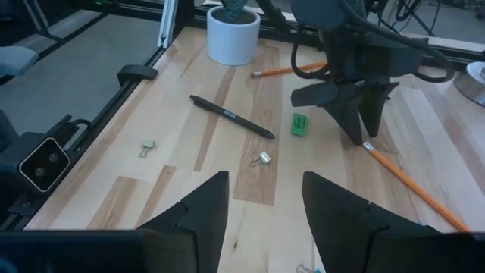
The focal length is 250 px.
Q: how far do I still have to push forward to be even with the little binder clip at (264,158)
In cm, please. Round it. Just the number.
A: 19
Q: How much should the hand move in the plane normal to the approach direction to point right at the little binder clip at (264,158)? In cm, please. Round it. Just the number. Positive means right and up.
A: (2, -8)
